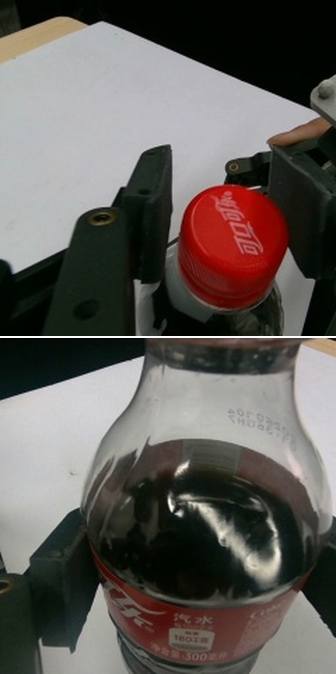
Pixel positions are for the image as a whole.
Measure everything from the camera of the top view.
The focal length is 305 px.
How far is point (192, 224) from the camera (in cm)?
8.7
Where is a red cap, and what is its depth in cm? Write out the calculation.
Position in the image: (233, 245)
Opposite edges: (181, 231), (281, 264)
Apparent size = sqrt((281 - 181)^2 + (264 - 231)^2) = 105 px
Actual size ≈ 2.9 cm
Distance from the camera = focal length * actual size / apparent size = 305 * 2.9 / 105 = 8.4 cm
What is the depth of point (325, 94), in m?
0.108
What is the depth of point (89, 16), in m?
1.164
